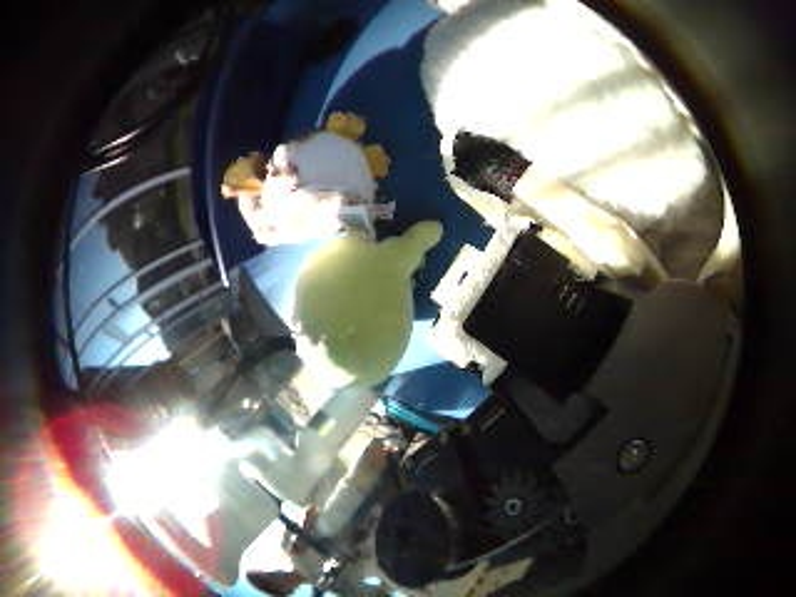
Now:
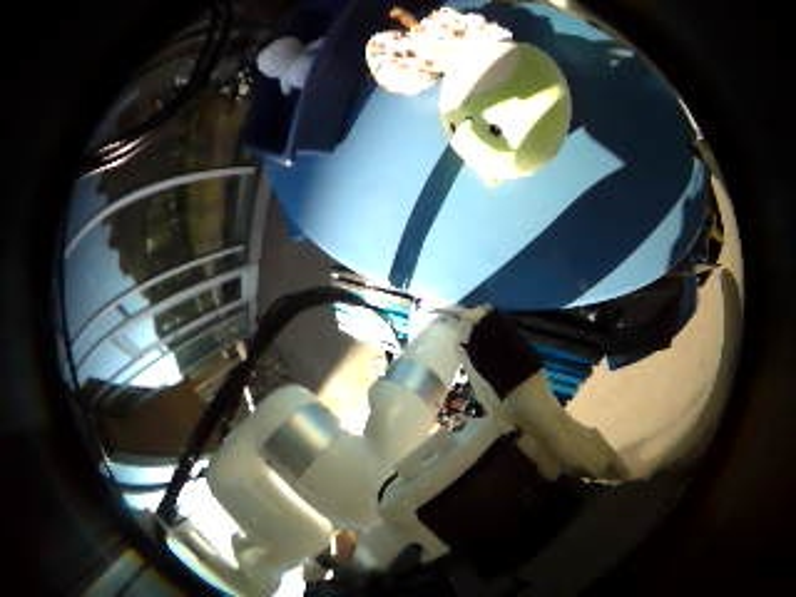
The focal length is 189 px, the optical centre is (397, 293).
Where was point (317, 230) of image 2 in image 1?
[268, 295]
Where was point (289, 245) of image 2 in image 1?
hidden
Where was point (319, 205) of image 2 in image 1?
[266, 279]
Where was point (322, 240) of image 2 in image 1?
[273, 303]
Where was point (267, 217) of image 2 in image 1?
hidden
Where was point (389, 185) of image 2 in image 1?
hidden
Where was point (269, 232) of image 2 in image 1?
hidden
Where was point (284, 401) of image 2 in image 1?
[254, 436]
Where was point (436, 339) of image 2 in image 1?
[350, 398]
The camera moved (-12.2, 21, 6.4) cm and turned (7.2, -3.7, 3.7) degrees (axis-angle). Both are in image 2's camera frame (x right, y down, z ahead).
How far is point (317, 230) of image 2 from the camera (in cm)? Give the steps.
Match in image 1: (268, 295)
Lens distortion: too large to triangulate
Depth by eye: about 36.7 cm
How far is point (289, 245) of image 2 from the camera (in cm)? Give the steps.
Match in image 1: hidden, so can't triangulate
Depth by eye: about 179.6 cm
